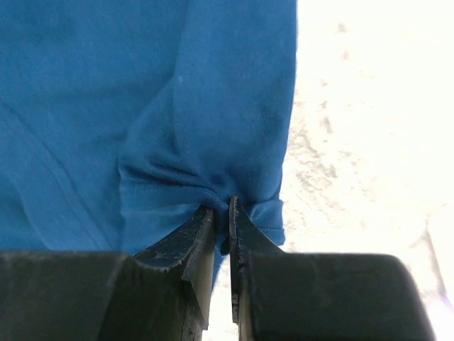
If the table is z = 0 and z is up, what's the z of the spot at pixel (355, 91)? It's 0.000 meters up.
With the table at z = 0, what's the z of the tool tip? The tips are 0.039 meters up.
